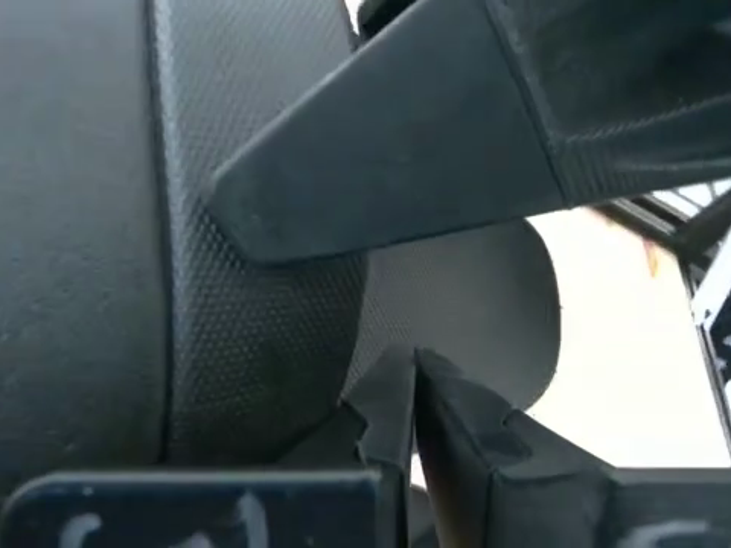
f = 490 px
Query: What's the depth to pixel (654, 163)?
1: 61 mm 2: 29 mm
Result: 1: 61 mm
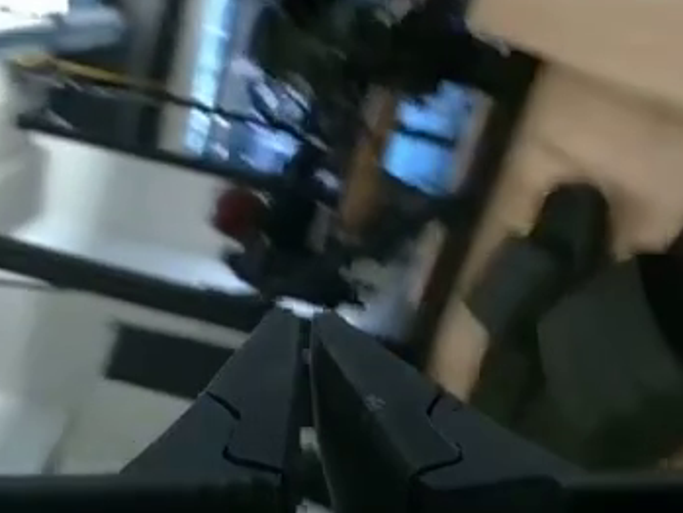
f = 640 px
Query: What's the depth to pixel (75, 163)?
1: 1795 mm 2: 440 mm 3: 3627 mm 4: 888 mm
Result: 3: 3627 mm
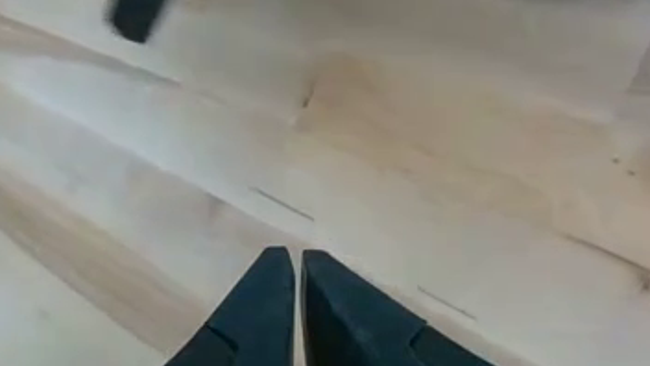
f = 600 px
Query: What's the depth to pixel (23, 326)?
1: 667 mm 2: 144 mm 3: 67 mm 4: 310 mm
Result: 4: 310 mm
